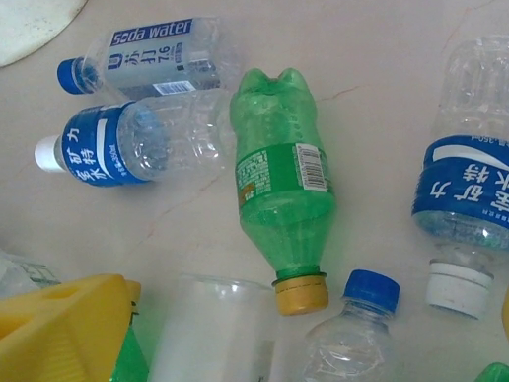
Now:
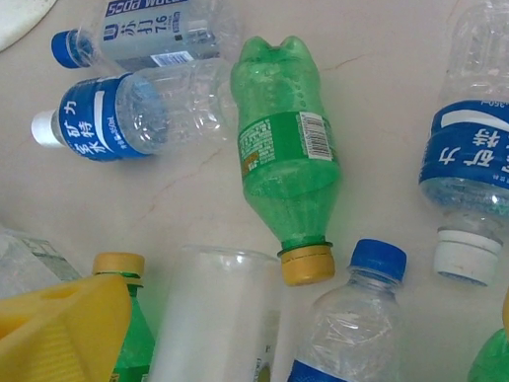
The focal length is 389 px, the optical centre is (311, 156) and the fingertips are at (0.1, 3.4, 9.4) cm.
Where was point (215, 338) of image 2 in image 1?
[208, 369]
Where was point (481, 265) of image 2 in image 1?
[473, 298]
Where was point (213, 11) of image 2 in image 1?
[214, 42]
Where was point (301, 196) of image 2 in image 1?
[296, 226]
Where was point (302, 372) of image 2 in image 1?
out of view
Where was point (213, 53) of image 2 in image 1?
[214, 82]
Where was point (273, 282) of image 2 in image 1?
[267, 312]
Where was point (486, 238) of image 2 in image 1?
[477, 272]
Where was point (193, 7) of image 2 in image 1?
[196, 38]
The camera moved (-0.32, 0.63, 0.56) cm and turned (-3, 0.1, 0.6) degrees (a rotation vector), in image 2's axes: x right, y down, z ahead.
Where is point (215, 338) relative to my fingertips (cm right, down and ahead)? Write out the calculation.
Match in image 1: (208, 369)
Lens distortion: small
Without the rotation = (208, 369) rotated by (3, -0.1, -0.6) degrees = (212, 344)
Shift in y = 344 − 338 = 6 px, too small to triangulate
Estimated depth ≈ 19.0 cm
Right of the camera = (x − centre x) × depth / focal length = (215 − 311) × 19.0 / 389 = -4.7 cm
Down from the camera = (y − centre y) × depth / focal length = (338 − 156) × 19.0 / 389 = 8.9 cm
Offset = (right, down, depth) − fingertips = (-4.7, 8.9, 19.0) − (0.1, 3.4, 9.4) = (-4.8, 5.5, 9.6) cm
Between the fingers? no
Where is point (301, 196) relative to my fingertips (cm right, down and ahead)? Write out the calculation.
Match in image 1: (296, 226)
Lens distortion: small
Without the rotation = (296, 226) rotated by (3, -0.1, -0.6) degrees = (296, 205)
Shift in y = 205 − 196 = 9 px, too small to triangulate
Estimated depth ≈ 21.8 cm
Right of the camera = (x − centre x) × depth / focal length = (301 − 311) × 21.8 / 389 = -0.6 cm
Down from the camera = (y − centre y) × depth / focal length = (196 − 156) × 21.8 / 389 = 2.2 cm
Offset = (right, down, depth) − fingertips = (-0.6, 2.2, 21.8) − (0.1, 3.4, 9.4) = (-0.7, -1.2, 12.4) cm
Between the fingers? no
